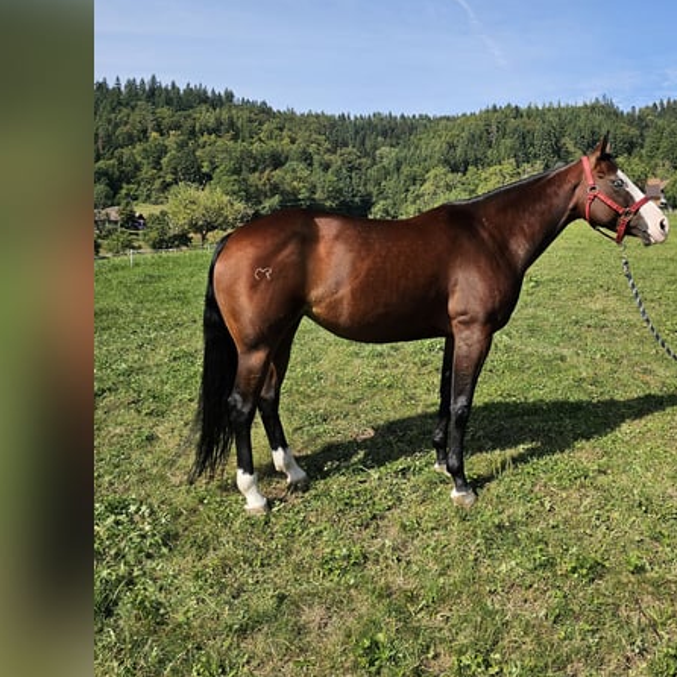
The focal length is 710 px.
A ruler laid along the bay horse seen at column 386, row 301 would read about 6.8 ft.
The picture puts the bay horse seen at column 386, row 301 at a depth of 9.9 ft.
